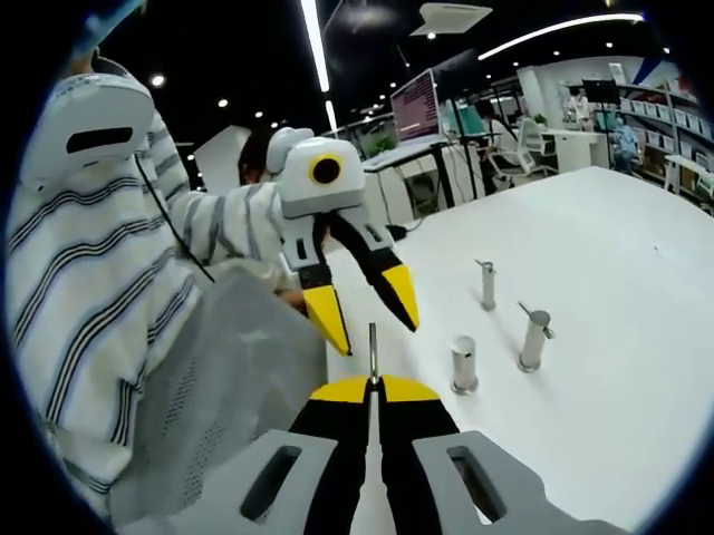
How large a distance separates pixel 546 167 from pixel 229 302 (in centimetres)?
380.9

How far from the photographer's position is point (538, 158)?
2.444 m

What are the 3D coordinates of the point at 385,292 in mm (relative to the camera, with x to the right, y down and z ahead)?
(13, 15, 171)

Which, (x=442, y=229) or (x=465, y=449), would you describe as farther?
(x=442, y=229)

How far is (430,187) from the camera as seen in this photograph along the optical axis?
2.113 m

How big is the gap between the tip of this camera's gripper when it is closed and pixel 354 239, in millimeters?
119

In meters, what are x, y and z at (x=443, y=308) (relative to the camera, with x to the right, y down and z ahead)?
(0.099, 0.048, 0.298)

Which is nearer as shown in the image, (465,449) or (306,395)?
(465,449)

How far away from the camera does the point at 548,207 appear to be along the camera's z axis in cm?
42.4

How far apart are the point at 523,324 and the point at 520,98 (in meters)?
6.202

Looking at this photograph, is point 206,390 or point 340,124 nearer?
point 206,390

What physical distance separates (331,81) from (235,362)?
5083 millimetres

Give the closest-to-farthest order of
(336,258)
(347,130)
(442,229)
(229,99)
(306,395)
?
(306,395), (442,229), (336,258), (229,99), (347,130)

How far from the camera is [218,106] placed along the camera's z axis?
8.994 ft

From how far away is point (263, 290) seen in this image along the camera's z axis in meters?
0.297

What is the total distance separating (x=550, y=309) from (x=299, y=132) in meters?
0.334

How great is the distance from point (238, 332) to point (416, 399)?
22.6 cm

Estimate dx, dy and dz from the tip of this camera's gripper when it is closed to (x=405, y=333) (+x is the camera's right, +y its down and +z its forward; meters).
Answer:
(0.042, 0.015, 0.158)

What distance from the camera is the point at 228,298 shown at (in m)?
0.245

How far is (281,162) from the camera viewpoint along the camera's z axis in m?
0.181

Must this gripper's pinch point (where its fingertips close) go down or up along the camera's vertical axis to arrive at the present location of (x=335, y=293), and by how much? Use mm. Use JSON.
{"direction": "up", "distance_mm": 47}

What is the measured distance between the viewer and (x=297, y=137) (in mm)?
181

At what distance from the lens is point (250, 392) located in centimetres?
19.7

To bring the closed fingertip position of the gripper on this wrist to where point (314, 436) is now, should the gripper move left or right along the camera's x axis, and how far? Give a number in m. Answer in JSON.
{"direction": "left", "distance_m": 0.020}

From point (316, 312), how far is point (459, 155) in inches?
82.84

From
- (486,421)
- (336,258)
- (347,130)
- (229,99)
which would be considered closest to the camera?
(486,421)

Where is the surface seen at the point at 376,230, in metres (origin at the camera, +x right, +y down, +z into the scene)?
(0.007, -0.036, 0.199)
